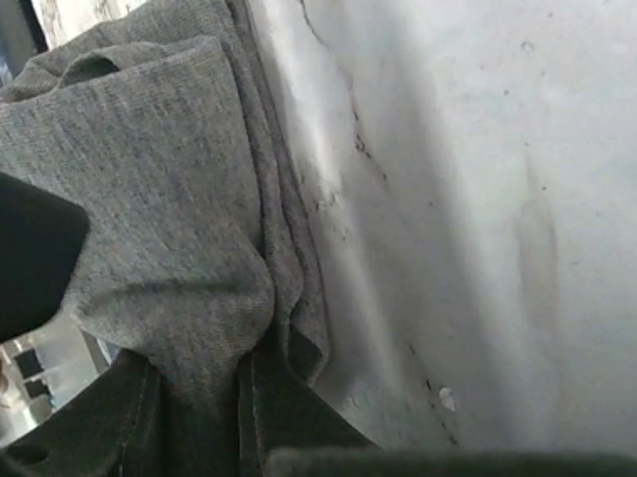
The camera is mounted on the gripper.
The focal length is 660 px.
Q1. So how far away from us is the spot at pixel column 143, row 414 in this picture?
A1. 9 centimeters.

Q2. Estimate how far from the lens the spot at pixel column 497, row 186 is.
A2. 8 centimeters.

Q3. How far is the spot at pixel column 497, row 186 located from the spot at pixel column 213, row 42?
A3. 5 centimeters.

Q4. Between the spot at pixel column 528, row 191 and the spot at pixel column 213, row 42, which is further from where the shot was taken?
A4. The spot at pixel column 213, row 42.

Q5. Where along the depth axis is the spot at pixel column 537, row 146, counting from the camera?
A5. 7 centimeters.

Q6. Which lies at a shorter distance from the camera: the spot at pixel column 366, row 174 or the spot at pixel column 98, row 462?
A6. The spot at pixel column 98, row 462.

